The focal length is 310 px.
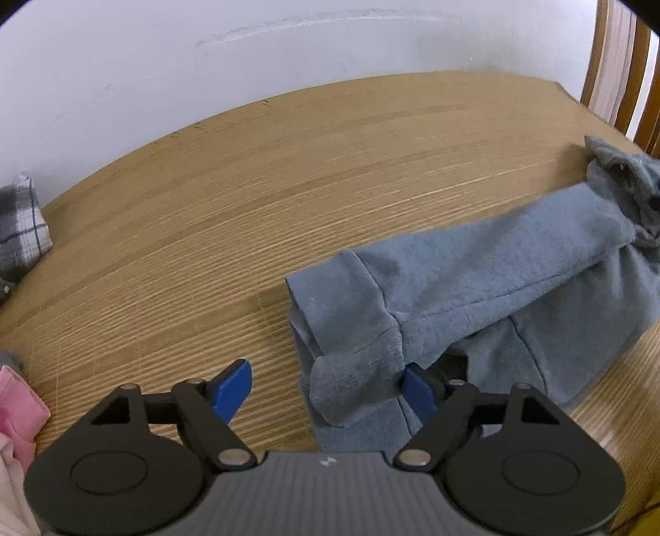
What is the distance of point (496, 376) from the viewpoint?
184 millimetres

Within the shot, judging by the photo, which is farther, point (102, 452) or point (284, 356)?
point (284, 356)

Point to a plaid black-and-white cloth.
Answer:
(19, 231)

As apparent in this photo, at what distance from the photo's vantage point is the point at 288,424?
8.33 inches

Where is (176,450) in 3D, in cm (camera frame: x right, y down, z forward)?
(-3.5, 3.7, 5.7)

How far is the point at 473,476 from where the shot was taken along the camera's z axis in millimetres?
50

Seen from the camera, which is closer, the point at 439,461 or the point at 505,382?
the point at 439,461

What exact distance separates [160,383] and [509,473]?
27.0cm

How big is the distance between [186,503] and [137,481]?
12 millimetres

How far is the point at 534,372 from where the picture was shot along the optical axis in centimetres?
18.0

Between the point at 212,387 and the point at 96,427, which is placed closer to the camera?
the point at 96,427

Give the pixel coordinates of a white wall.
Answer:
[206,54]

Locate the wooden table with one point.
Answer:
(248, 206)

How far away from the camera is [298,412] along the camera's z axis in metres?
0.216

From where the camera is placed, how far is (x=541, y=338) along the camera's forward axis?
0.191 meters

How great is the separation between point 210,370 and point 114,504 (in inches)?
8.45

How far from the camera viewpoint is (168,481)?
0.047m

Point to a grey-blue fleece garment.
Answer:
(474, 285)

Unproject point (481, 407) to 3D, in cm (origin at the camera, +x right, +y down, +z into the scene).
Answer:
(4.7, 3.7, 8.4)

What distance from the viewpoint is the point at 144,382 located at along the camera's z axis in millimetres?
235

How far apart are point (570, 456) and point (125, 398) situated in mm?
125
